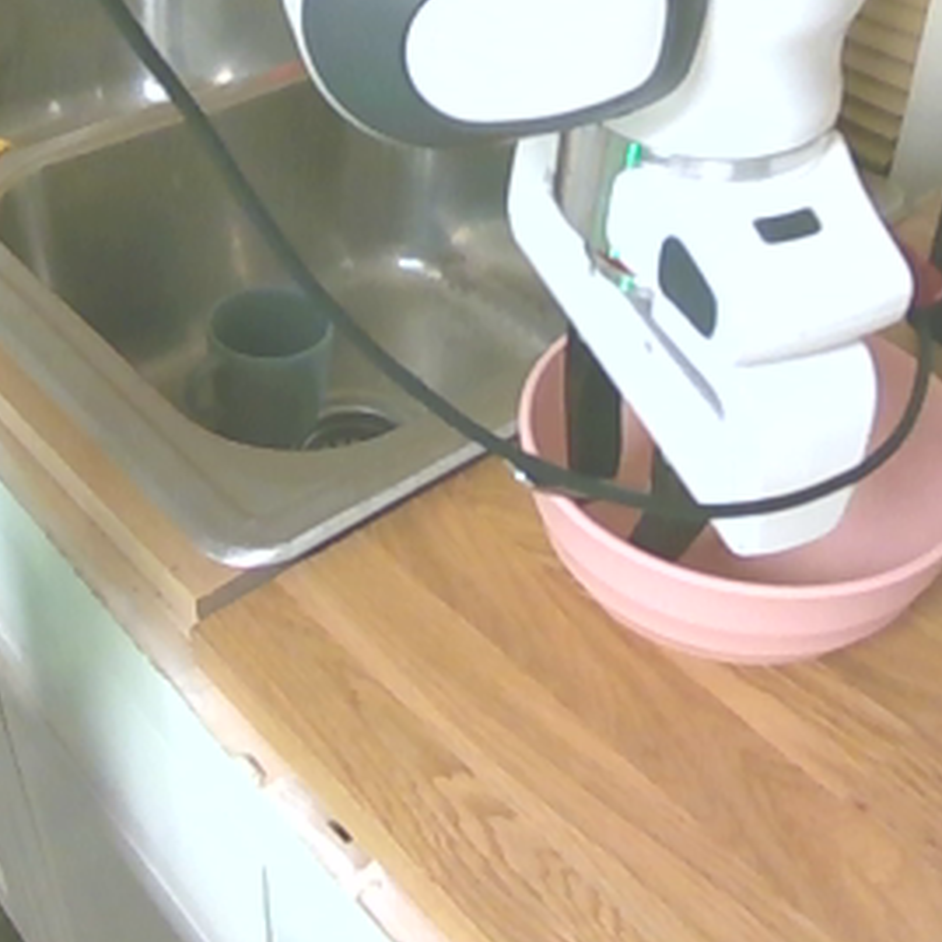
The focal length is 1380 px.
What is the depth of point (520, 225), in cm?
57.1
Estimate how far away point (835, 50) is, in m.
0.410
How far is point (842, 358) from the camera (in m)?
0.417
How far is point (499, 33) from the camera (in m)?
0.354
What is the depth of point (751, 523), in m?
0.430
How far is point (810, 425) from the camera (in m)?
0.415
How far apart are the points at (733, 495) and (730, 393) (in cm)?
3.9
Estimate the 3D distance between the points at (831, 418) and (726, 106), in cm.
10.0
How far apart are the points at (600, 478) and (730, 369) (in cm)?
19.2
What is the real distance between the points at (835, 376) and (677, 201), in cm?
7.1
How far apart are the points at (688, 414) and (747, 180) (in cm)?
8.5
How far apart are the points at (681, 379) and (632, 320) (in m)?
0.036
